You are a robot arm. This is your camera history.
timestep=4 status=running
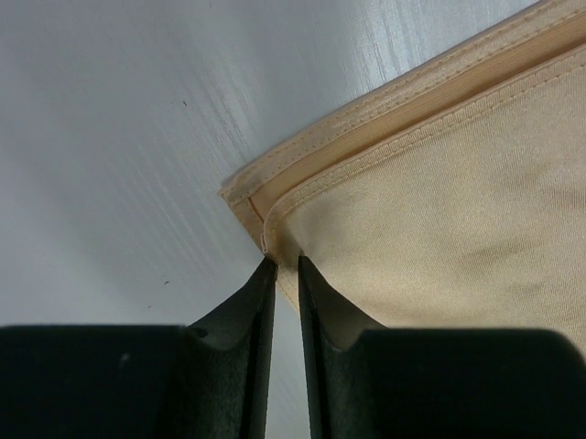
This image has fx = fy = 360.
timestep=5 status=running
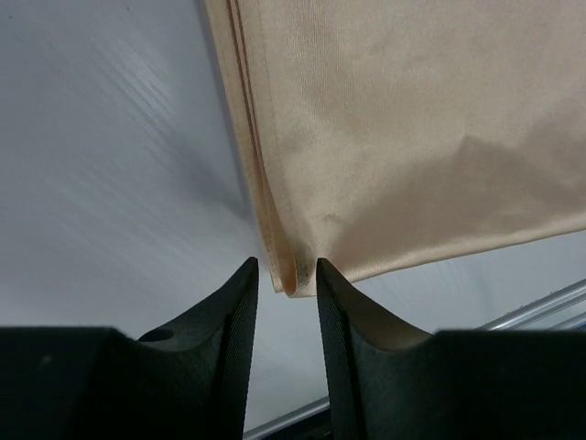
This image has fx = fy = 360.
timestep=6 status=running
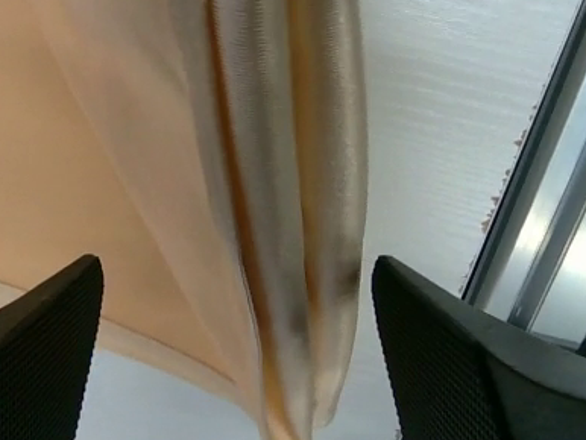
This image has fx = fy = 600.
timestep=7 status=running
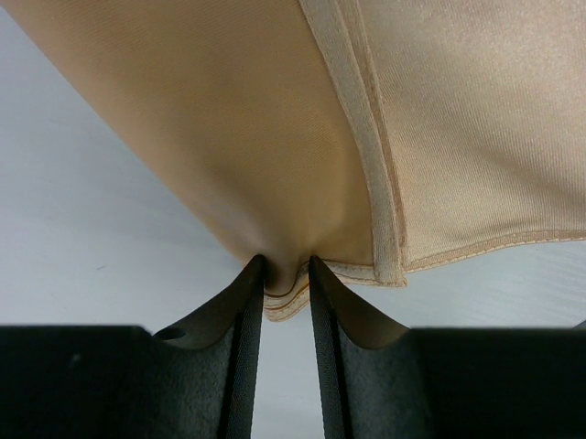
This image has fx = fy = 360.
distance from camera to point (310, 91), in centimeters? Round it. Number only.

10

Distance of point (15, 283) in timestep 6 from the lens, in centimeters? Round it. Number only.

24

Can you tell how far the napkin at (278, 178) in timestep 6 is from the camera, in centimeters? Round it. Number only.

14

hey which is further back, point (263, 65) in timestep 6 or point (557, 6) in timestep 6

point (557, 6) in timestep 6

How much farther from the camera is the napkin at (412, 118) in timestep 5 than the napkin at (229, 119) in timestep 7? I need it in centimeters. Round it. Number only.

3

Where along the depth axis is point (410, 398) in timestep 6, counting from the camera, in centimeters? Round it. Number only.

13

